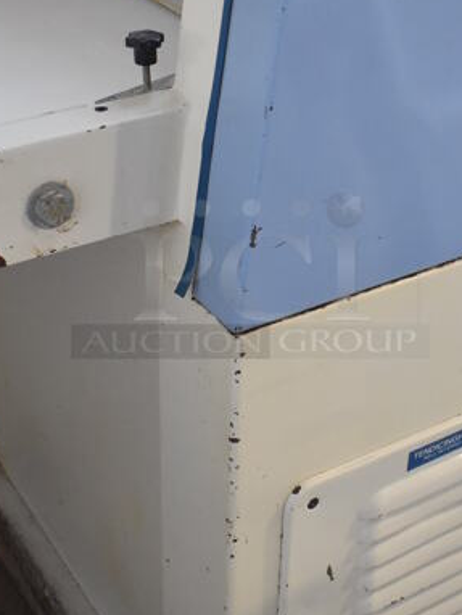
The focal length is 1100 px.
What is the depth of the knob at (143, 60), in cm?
77.6
